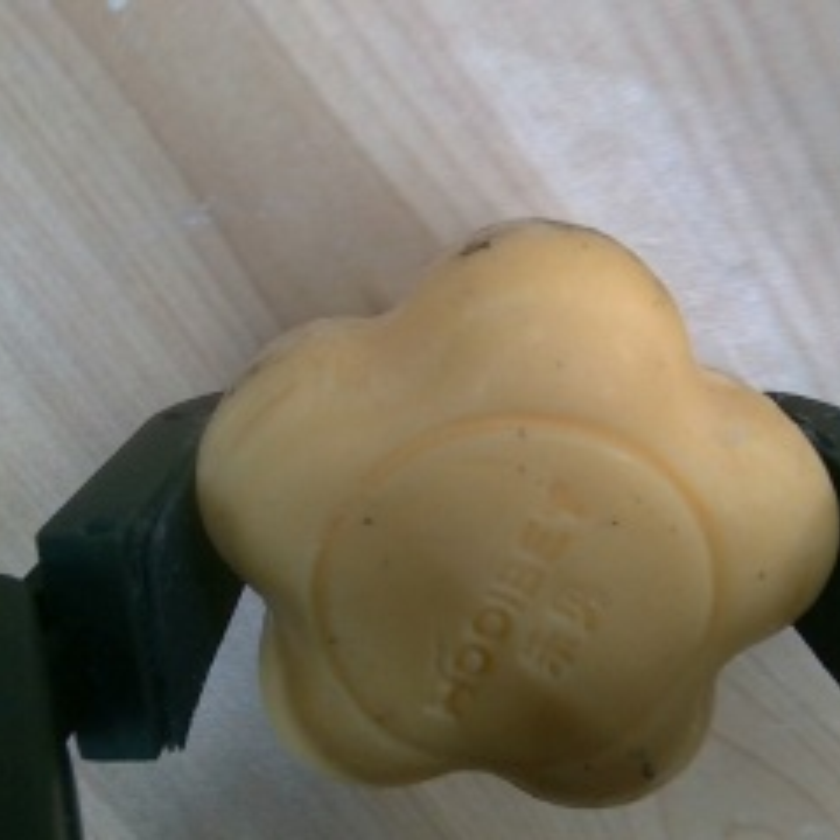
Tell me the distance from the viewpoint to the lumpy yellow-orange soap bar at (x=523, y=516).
2.4 inches.
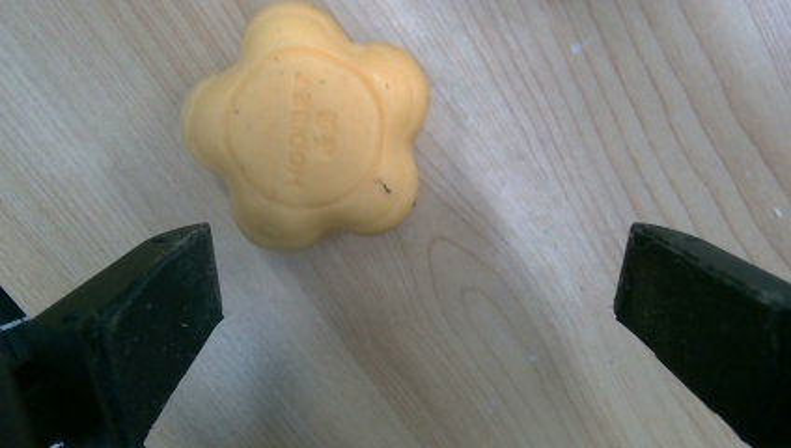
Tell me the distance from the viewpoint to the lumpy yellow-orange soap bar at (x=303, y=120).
3.8 inches.
